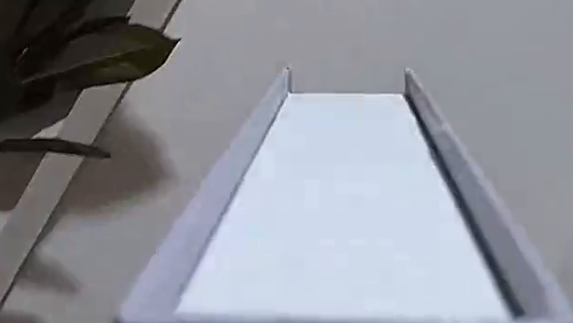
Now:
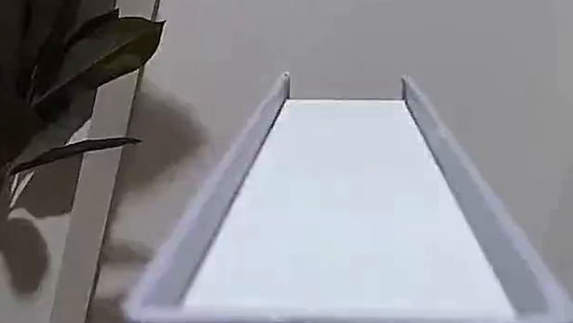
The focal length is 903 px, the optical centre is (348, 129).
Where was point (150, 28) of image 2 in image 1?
[161, 43]
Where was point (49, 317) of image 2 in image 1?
out of view
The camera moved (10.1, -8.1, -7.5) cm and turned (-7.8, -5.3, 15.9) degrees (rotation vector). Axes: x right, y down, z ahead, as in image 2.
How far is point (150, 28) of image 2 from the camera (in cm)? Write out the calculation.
In image 1: (161, 43)
Lens distortion: small
With the camera's turn undone = (161, 43) rotated by (7.8, 5.3, -15.9) degrees = (210, -36)
Shift in y = -36 − 28 = -64 px
Pixels from centre = -36 − 129 = -165 px
Depth = (focal length × move down − pixels from centre × move ahead) / shift = (903 × (-8.1) − (-165) × (-7.5)) / (-64) = (-7314.3 − 1237.5) / (-64) = -8551.8 / (-64) = 133.6 cm
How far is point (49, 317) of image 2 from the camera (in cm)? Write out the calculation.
In image 1: out of view, so can't triangulate
Depth by eye ≈ 155.5 cm
